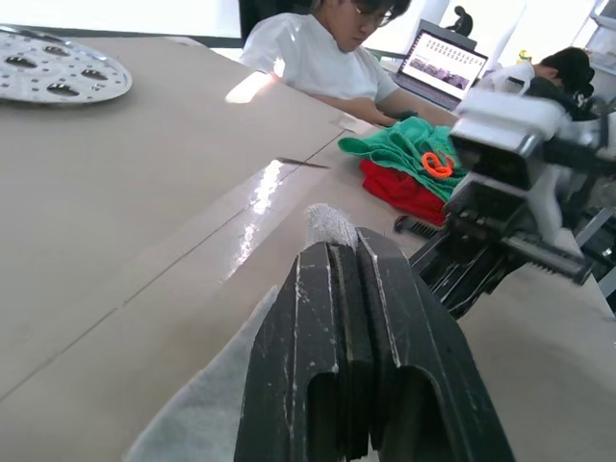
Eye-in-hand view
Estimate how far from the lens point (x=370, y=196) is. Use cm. 45.0 centimetres
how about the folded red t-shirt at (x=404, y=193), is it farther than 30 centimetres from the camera Yes
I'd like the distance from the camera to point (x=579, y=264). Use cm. 18.7 centimetres
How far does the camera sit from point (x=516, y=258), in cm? 20.6 centimetres
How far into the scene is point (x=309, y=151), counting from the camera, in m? 0.513 metres
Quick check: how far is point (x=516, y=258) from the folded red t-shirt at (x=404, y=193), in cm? 24.4 centimetres
